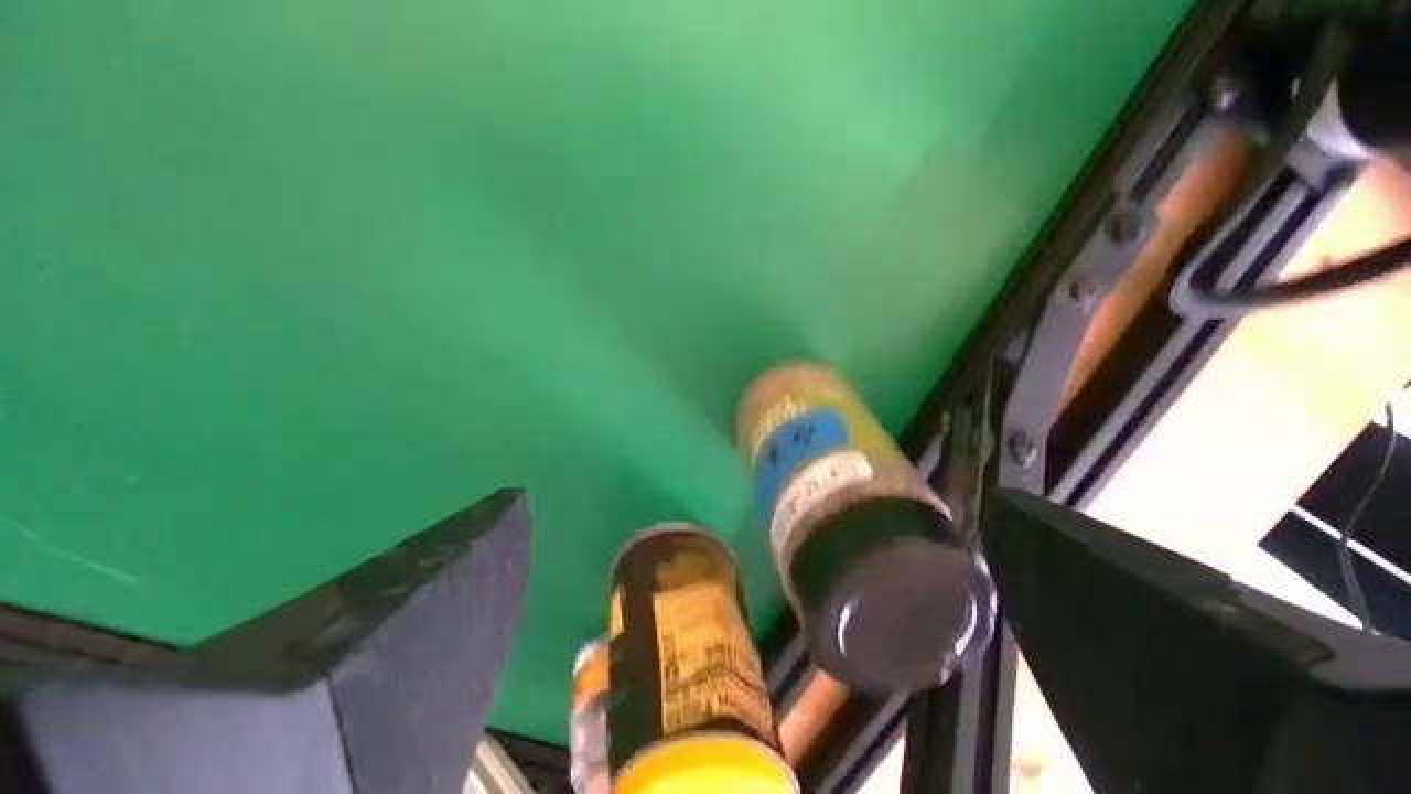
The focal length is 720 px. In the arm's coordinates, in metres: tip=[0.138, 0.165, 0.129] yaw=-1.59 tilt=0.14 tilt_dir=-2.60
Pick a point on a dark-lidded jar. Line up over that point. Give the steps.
Dark-lidded jar: pixel (878, 567)
Spot straight below the gripper: (706, 249)
Gap right in the picture ≈ 0.034 m
Gap up in the picture ≈ -0.047 m
Picture right, in the arm's axes = (cos(yaw), sin(yaw)) = (cos(-1.59), sin(-1.59)) = (-0.019, -1.000)
Picture up, in the arm's axes = (-sin(yaw), cos(yaw)) = (1.000, -0.019)
Move = gap right × picture right + gap up × picture up = 0.034 × (-0.019, -1.000) + (-0.047) × (1.000, -0.019) = (-0.048, -0.033) m
Goal = tip + move = (0.138, 0.165) + (-0.048, -0.033) = (0.090, 0.132) m
Length of the move = √((-0.048)² + (-0.033)²) = 0.058 m
Lined up before moving (within 0.02 m)? 0.058 ≥ 0.02, so no
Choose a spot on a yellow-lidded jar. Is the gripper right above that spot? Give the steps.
Yellow-lidded jar: pixel (688, 667)
Spot straight below the gripper: (706, 249)
Gap right in the picture ≈ -0.011 m
Gap up in the picture ≈ -0.104 m
Picture right, in the arm's axes = (cos(yaw), sin(yaw)) = (cos(-1.59), sin(-1.59)) = (-0.019, -1.000)
Picture up, in the arm's axes = (-sin(yaw), cos(yaw)) = (1.000, -0.019)
Move = gap right × picture right + gap up × picture up = -0.011 × (-0.019, -1.000) + (-0.104) × (1.000, -0.019) = (-0.104, 0.013) m
Goal = tip + move = (0.138, 0.165) + (-0.104, 0.013) = (0.034, 0.178) m
Length of the move = √((-0.104)² + 0.013²) = 0.105 m
Lined up (within 0.02 m)? 0.105 ≥ 0.02, so no
